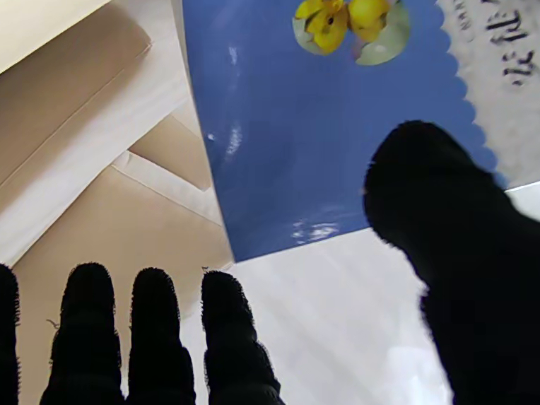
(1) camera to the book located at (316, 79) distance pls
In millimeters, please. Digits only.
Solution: 161
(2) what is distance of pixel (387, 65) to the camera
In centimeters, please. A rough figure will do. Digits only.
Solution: 17
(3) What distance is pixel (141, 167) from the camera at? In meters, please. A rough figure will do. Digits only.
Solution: 0.52
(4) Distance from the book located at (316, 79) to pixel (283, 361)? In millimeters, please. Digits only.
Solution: 453
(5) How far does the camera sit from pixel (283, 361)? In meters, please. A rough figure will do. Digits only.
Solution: 0.53
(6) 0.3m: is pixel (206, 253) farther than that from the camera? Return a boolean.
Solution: True
